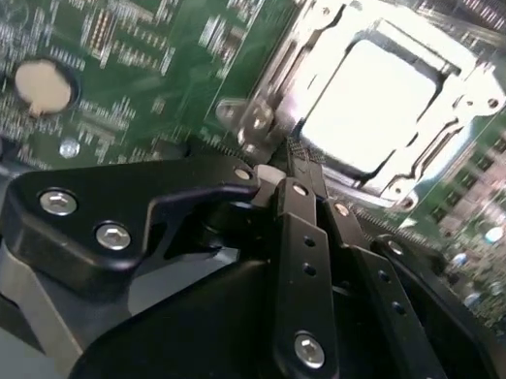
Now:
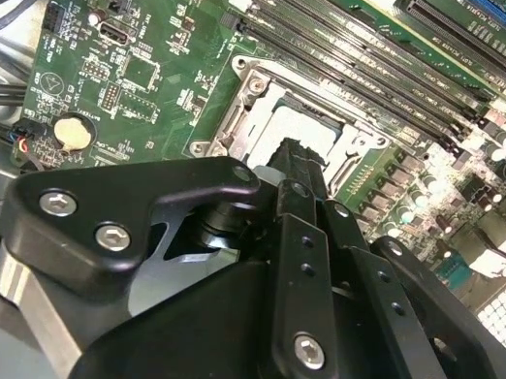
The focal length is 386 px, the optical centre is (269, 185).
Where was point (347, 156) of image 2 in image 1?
[443, 125]
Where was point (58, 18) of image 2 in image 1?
out of view
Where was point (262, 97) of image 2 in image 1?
[330, 29]
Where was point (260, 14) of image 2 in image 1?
out of view
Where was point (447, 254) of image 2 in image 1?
out of view
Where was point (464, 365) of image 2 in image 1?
on the gripper
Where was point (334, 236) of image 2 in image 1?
on the gripper
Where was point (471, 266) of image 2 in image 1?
out of view
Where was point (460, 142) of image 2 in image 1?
out of view
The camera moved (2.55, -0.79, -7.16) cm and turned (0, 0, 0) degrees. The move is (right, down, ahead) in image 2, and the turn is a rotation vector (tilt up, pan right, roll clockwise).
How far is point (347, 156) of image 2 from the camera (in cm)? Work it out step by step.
Same point in image 1: (443, 125)
Lens distortion: small
With the camera's turn undone = (443, 125) rotated by (0, 0, 0) degrees = (443, 125)
Disparity in x = 443 - 347 = 96 px
Pixels from centre = 443 - 269 = 174 px
Depth = (focal length × move right - pixels from centre × move ahead) / disparity = (386 × 2.55 - 174 × (-7.16)) / 96 = (984.3 - (-1245.84)) / 96 = 2230.14 / 96 = 23.2 cm
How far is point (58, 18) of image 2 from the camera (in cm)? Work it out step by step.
Same point in image 1: out of view, so can't triangulate
Depth ≈ 18.7 cm
